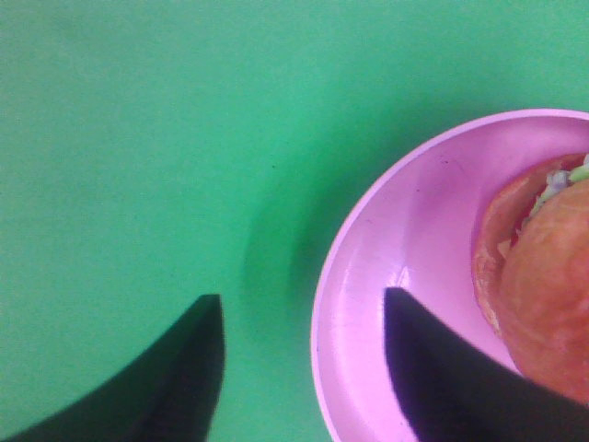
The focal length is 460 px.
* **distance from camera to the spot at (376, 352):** 0.23 m
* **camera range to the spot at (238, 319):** 0.23 m
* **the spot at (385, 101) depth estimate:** 0.24 m
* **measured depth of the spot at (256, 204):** 0.23 m
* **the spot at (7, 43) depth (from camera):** 0.22 m
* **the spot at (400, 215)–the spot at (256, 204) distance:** 0.07 m
